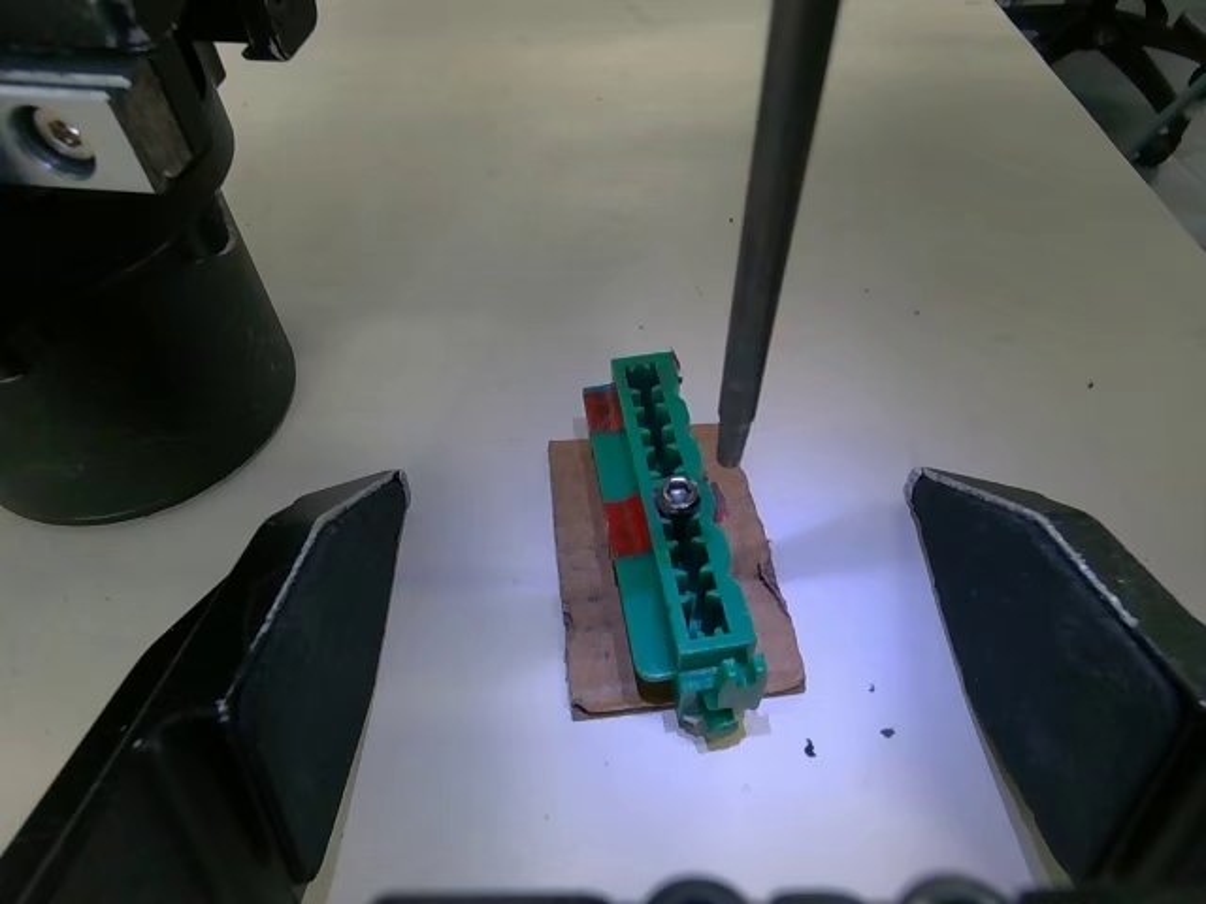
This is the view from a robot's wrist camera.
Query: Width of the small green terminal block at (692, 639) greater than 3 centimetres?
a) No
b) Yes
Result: a)
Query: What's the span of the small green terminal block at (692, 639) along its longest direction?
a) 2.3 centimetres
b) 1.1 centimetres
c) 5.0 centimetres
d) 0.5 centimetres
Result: c)
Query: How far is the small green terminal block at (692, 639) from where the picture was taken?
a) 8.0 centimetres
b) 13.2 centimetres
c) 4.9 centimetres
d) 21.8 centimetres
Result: a)
